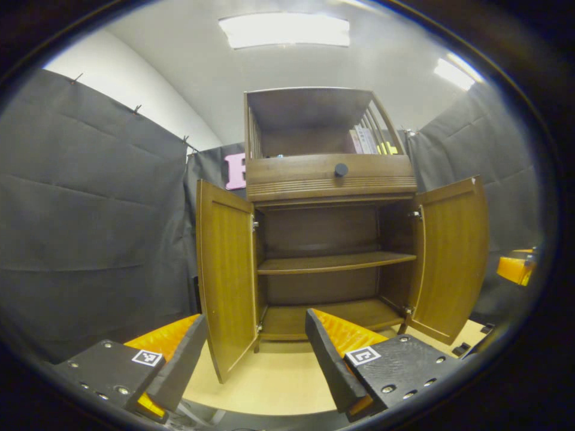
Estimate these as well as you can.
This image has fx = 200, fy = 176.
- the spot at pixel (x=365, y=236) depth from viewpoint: 48 centimetres
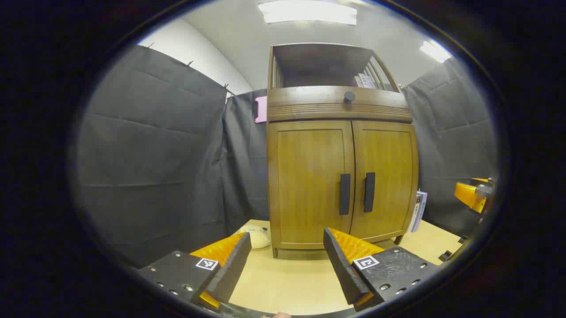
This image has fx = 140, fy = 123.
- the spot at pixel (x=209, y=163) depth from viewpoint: 151 centimetres
